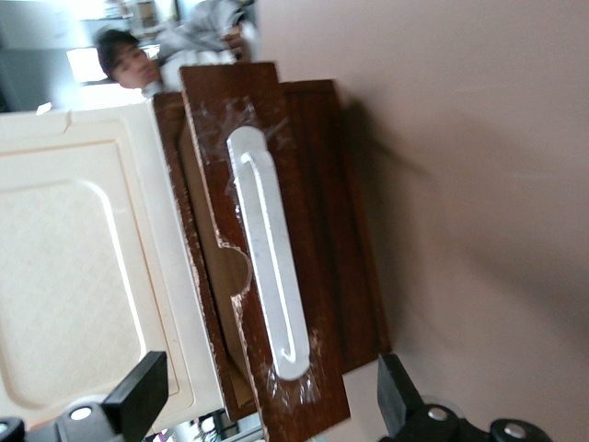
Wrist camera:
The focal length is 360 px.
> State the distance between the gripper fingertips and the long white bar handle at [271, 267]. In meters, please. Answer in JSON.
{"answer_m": 0.123}
